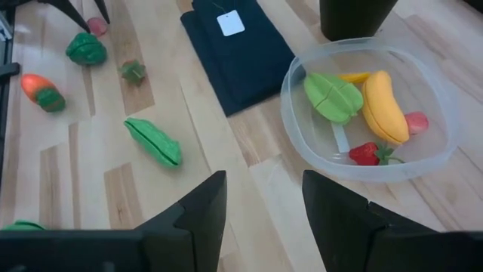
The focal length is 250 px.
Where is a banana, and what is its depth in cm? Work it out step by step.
Location: (385, 106)
Edges: (369, 77), (394, 143)
Apparent span = sqrt((394 - 369)^2 + (143 - 77)^2) = 71 px
Actual span: about 8.3 cm
Distance from the camera = focal length * actual span / apparent span = 250 * 8.3 / 71 = 29.2 cm
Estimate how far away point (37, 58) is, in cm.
44.3
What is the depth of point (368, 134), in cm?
29.6
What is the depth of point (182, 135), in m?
0.333
